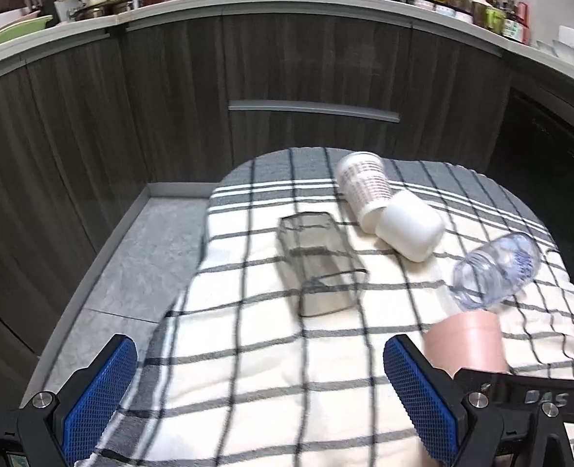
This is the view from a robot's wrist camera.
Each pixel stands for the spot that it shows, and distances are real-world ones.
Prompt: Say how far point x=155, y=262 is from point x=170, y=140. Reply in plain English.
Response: I get 47.6 cm.

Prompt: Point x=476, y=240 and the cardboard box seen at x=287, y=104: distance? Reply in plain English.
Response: I can't spot any cardboard box.

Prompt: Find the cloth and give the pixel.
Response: x=264, y=409

